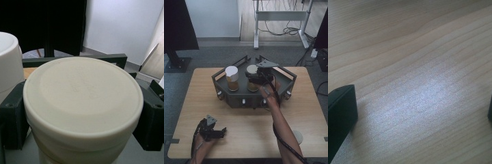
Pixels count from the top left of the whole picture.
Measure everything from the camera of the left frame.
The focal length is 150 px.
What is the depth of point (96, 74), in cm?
8.1
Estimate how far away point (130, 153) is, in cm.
16.3
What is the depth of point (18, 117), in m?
0.071
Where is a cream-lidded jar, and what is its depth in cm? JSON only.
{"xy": [83, 99], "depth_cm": 6.8}
